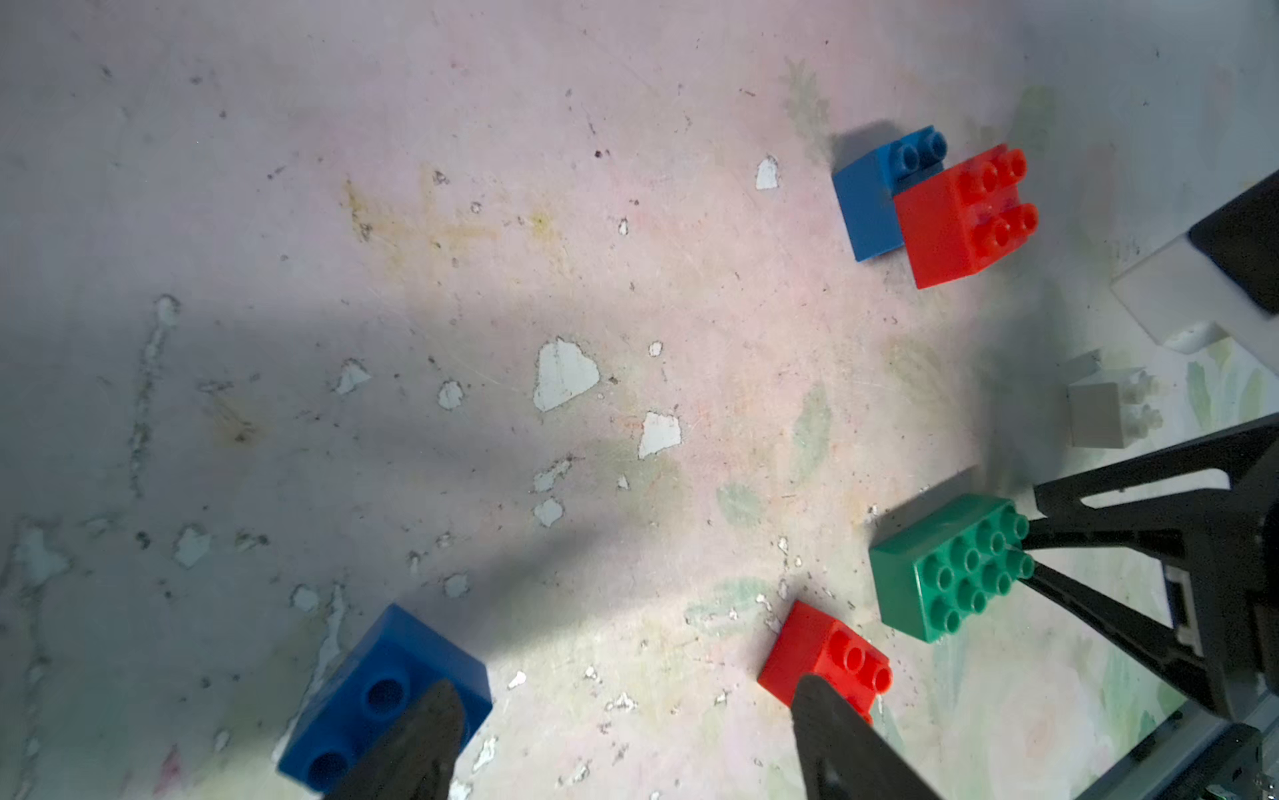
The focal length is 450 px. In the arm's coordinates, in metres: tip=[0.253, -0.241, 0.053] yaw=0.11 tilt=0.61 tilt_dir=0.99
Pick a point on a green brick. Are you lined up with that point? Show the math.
Green brick: pixel (952, 562)
Going straight down, the gripper lands at: (570, 610)
Gap right in the image ≈ 0.140 m
Gap up in the image ≈ 0.002 m
Image right, in the arm's axes = (cos(yaw), sin(yaw)) = (cos(0.11), sin(0.11)) = (0.994, 0.110)
Image up, in the arm's axes = (-sin(yaw), cos(yaw)) = (-0.110, 0.994)
Move = gap right × image right + gap up × image up = 0.140 × (0.994, 0.110) + 0.002 × (-0.110, 0.994) = (0.139, 0.017) m
Goal = tip + move = (0.253, -0.241) + (0.139, 0.017) = (0.392, -0.224) m
Distance to move = √(0.139² + 0.017²) = 0.140 m
Lined up (within 0.02 m)? 0.140 ≥ 0.02, so no
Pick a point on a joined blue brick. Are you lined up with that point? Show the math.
Joined blue brick: pixel (903, 162)
Going straight down, the gripper lands at: (570, 610)
Gap right in the image ≈ 0.111 m
Gap up in the image ≈ 0.133 m
Image right, in the arm's axes = (cos(yaw), sin(yaw)) = (cos(0.11), sin(0.11)) = (0.994, 0.110)
Image up, in the arm's axes = (-sin(yaw), cos(yaw)) = (-0.110, 0.994)
Move = gap right × image right + gap up × image up = 0.111 × (0.994, 0.110) + 0.133 × (-0.110, 0.994) = (0.096, 0.144) m
Goal = tip + move = (0.253, -0.241) + (0.096, 0.144) = (0.349, -0.097) m
Distance to move = √(0.096² + 0.144²) = 0.173 m
Lined up (within 0.02 m)? 0.173 ≥ 0.02, so no
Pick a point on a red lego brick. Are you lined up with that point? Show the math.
Red lego brick: pixel (966, 218)
Going straight down, the gripper lands at: (570, 610)
Gap right in the image ≈ 0.115 m
Gap up in the image ≈ 0.109 m
Image right, in the arm's axes = (cos(yaw), sin(yaw)) = (cos(0.11), sin(0.11)) = (0.994, 0.110)
Image up, in the arm's axes = (-sin(yaw), cos(yaw)) = (-0.110, 0.994)
Move = gap right × image right + gap up × image up = 0.115 × (0.994, 0.110) + 0.109 × (-0.110, 0.994) = (0.102, 0.121) m
Goal = tip + move = (0.253, -0.241) + (0.102, 0.121) = (0.355, -0.120) m
Distance to move = √(0.102² + 0.121²) = 0.158 m
Lined up (within 0.02 m)? 0.158 ≥ 0.02, so no
